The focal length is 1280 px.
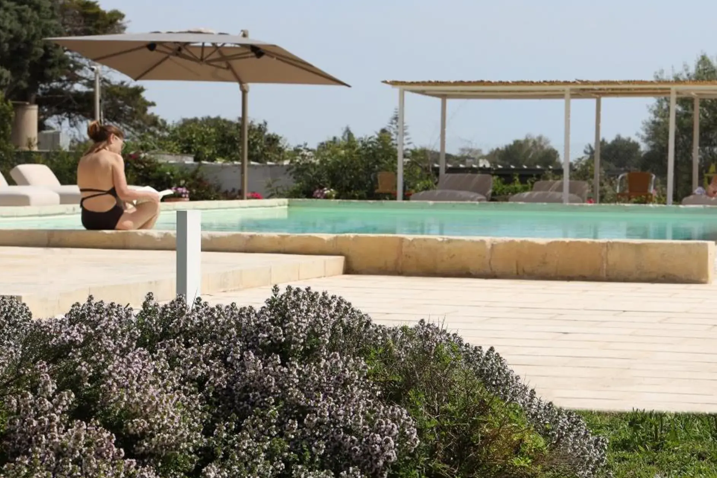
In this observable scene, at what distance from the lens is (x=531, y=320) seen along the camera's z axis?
682cm

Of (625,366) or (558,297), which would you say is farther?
(558,297)

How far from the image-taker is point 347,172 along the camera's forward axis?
22678mm

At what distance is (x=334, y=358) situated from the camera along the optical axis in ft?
10.2

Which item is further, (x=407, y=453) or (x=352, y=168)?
(x=352, y=168)

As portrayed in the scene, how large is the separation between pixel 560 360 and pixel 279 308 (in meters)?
2.40

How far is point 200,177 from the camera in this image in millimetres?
20146

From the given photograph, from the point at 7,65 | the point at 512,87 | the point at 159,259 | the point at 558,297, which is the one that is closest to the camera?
the point at 558,297

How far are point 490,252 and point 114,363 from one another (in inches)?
273

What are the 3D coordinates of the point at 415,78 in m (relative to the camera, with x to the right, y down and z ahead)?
(0.98, -2.73, 21.87)

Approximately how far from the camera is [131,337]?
3134 millimetres

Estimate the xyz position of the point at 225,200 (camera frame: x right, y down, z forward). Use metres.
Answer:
(-1.90, -0.54, 18.50)

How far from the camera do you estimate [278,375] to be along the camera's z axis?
9.98ft

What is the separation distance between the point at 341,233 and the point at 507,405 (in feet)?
27.3

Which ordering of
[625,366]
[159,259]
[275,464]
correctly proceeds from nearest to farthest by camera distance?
[275,464] < [625,366] < [159,259]

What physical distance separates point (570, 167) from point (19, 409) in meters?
23.7

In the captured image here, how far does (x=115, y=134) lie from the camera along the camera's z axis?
11.1 m

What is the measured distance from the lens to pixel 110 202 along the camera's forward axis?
1110cm

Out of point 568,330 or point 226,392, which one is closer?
point 226,392

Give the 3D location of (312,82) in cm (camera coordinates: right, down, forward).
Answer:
(-67, -229, 1880)

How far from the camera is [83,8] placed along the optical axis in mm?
42681

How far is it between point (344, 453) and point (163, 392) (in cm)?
43

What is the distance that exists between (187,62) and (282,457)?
52.4ft
